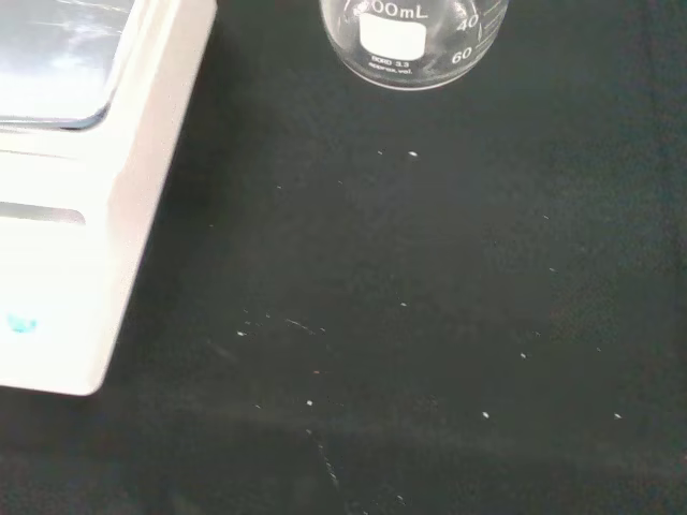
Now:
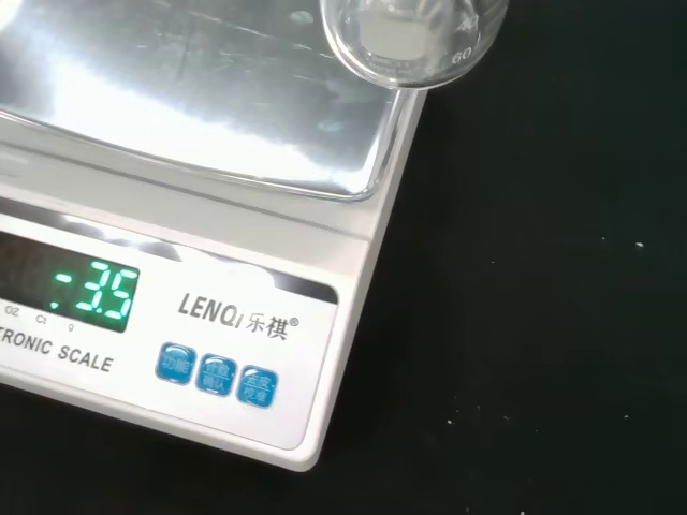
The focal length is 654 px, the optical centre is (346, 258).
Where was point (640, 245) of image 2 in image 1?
[413, 154]
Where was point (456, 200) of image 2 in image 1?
[242, 134]
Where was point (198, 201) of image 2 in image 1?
out of view
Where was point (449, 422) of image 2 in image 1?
[239, 333]
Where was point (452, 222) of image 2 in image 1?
[238, 155]
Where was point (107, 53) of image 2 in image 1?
out of view
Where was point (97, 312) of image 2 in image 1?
out of view
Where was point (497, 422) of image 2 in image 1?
[284, 326]
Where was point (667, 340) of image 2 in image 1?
[438, 233]
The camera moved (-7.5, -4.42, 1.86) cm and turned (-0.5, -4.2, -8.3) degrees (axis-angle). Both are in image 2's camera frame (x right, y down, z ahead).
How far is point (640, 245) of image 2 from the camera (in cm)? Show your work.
Match in image 1: (413, 154)
Lens distortion: small
With the camera's turn undone = (413, 154) rotated by (0.5, 4.2, 8.3) degrees = (477, 161)
Shift in x = 477 - 640 = -163 px
Pixels from centre = 477 - 346 = 131 px
Depth = (focal length * move right - pixels from centre * move ahead) / shift = (654 * (-7.5) - 131 * 1.86) / (-163) = (-4905 - 243.66) / (-163) = -5148.66 / (-163) = 31.6 cm
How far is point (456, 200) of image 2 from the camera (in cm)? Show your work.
Match in image 1: (242, 134)
Lens distortion: small
With the camera's turn undone = (242, 134) rotated by (0.5, 4.2, 8.3) degrees = (310, 119)
Shift in x = 310 - 456 = -146 px
Pixels from centre = 310 - 346 = -36 px
Depth = (focal length * move right - pixels from centre * move ahead) / shift = (654 * (-7.5) - (-36) * 1.86) / (-146) = (-4905 - (-66.96)) / (-146) = -4838.04 / (-146) = 33.1 cm
